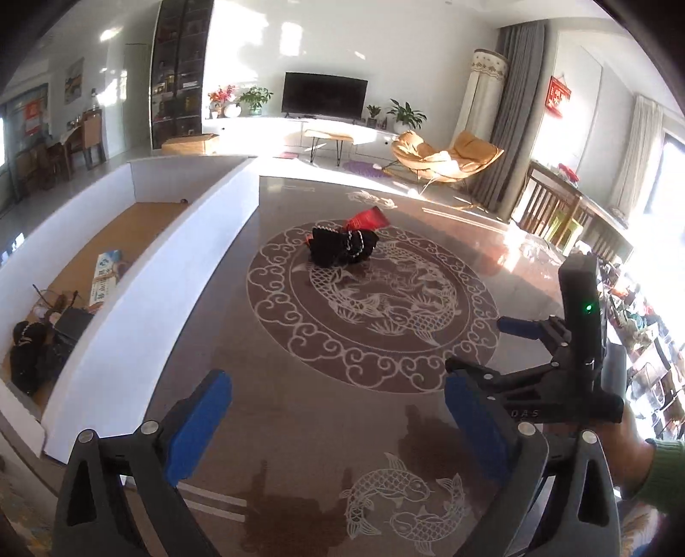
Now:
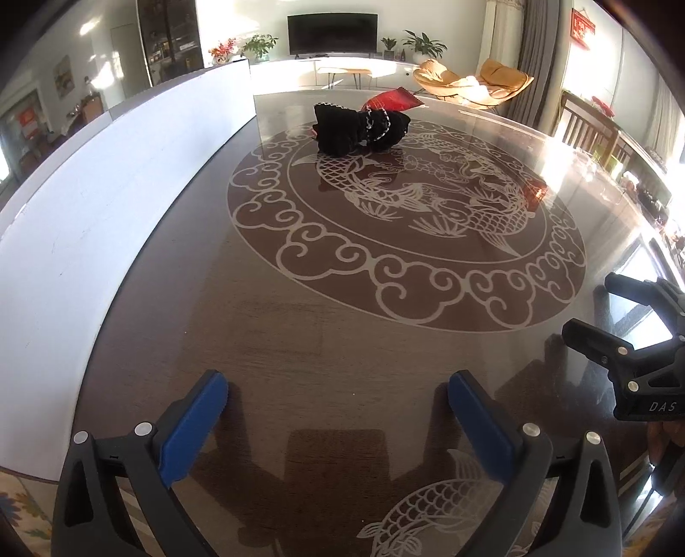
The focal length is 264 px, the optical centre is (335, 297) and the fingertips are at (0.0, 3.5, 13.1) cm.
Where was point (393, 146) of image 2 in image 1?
[364, 259]
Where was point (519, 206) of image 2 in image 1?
[449, 306]
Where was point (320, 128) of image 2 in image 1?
[314, 245]
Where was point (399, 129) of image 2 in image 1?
[369, 249]
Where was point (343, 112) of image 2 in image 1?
[331, 235]
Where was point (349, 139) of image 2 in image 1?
[334, 257]
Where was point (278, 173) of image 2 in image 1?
[283, 277]
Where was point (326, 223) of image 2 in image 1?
[316, 324]
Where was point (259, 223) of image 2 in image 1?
[274, 319]
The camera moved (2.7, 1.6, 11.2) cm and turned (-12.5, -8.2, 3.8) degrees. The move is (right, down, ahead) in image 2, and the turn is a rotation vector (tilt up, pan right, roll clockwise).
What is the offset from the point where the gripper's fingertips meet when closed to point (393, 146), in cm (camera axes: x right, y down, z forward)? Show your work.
In image 1: (364, 259)
Lens distortion: too large to triangulate
Depth by eye: about 24.4 cm
Right of the camera: about 6.3 cm
Down from the camera: about -16.1 cm
Offset = (right, down, depth) - fingertips = (6.3, -16.1, 24.4) - (0.0, 3.5, 13.1) = (6.3, -19.6, 11.3) cm
Would closing now pinch that exact spot? no
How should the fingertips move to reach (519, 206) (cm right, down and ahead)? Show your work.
In image 1: (449, 306)
Lens distortion: too large to triangulate
Depth by eye: about 19.3 cm
Right of the camera: about 17.4 cm
Down from the camera: about -8.5 cm
Offset = (right, down, depth) - fingertips = (17.4, -8.5, 19.3) - (0.0, 3.5, 13.1) = (17.4, -12.0, 6.2) cm
Would closing now pinch that exact spot? no
